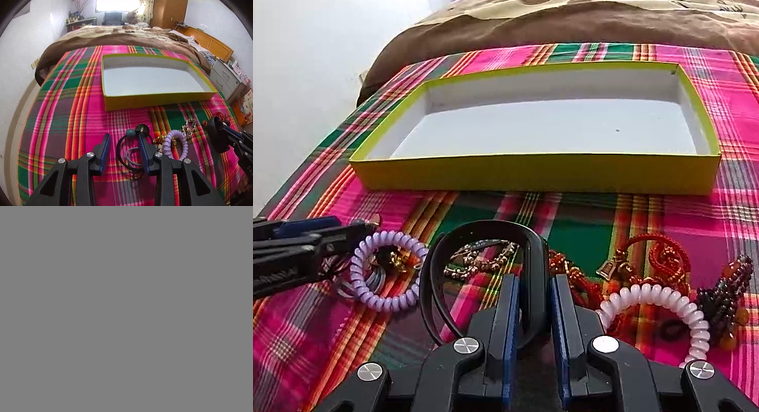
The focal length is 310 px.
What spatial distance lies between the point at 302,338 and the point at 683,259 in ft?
0.774

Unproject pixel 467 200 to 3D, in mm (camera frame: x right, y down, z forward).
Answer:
(-27, -4, 223)

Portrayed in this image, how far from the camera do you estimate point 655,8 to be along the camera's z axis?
719mm

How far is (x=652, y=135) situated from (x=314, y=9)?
1.683m

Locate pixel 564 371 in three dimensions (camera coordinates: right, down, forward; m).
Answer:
(0.014, 0.041, 0.069)

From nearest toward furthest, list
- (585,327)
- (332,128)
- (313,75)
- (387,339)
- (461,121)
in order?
(585,327)
(387,339)
(461,121)
(313,75)
(332,128)

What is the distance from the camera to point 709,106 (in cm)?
24.0

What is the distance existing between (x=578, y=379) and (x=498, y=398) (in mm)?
19

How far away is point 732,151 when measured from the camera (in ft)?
0.636

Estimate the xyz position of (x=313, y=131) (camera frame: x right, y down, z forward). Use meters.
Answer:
(-0.966, -0.363, 1.313)

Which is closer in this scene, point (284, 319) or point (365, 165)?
point (284, 319)

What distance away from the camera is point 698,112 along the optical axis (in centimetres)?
19.8

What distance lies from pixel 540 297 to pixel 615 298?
1.53 inches

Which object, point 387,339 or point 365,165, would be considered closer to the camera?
point 387,339

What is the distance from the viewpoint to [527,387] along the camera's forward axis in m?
0.125

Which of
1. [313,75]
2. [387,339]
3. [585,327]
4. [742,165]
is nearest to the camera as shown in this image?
[585,327]

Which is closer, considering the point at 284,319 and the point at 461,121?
the point at 284,319

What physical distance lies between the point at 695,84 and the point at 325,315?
39.5 cm

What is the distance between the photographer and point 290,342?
16.7cm

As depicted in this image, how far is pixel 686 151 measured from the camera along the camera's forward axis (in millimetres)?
204

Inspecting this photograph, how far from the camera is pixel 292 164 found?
1232mm

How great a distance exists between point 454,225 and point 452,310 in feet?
0.207

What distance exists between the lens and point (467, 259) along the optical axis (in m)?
0.186
